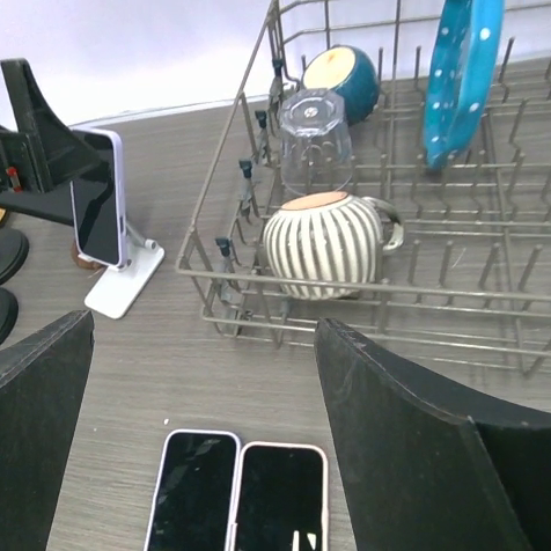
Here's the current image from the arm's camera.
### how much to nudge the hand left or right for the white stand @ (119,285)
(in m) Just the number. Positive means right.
-0.111

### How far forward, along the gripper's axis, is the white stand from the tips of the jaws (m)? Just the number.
0.269

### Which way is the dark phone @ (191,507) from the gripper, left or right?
left

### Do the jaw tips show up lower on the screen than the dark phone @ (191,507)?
no

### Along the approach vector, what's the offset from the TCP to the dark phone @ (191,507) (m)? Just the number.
0.011

